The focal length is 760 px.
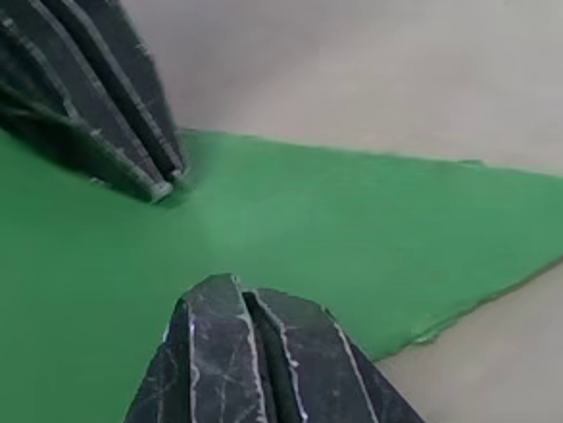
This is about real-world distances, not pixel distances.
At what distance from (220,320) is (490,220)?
63 mm

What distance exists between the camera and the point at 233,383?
0.228ft

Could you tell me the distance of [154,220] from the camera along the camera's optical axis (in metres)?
0.13

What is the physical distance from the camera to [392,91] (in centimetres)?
14.8

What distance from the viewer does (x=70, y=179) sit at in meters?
0.13

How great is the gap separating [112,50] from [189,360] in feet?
0.21

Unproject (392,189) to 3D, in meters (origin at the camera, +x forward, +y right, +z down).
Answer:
(0.131, 0.019, -0.004)

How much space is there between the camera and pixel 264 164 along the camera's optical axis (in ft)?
0.45

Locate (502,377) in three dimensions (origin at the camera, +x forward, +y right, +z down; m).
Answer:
(0.108, 0.031, 0.023)

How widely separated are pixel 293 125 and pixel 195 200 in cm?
2.5

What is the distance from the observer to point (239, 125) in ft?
0.47

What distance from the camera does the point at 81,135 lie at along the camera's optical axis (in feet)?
0.39

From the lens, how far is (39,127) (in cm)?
12.2

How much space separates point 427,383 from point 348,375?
0.04 m

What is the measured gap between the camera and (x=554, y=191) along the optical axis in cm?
12.9

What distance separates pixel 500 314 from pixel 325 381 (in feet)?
0.17

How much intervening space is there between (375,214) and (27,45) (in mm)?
63

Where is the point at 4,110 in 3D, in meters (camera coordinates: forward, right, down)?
(0.121, -0.046, -0.017)
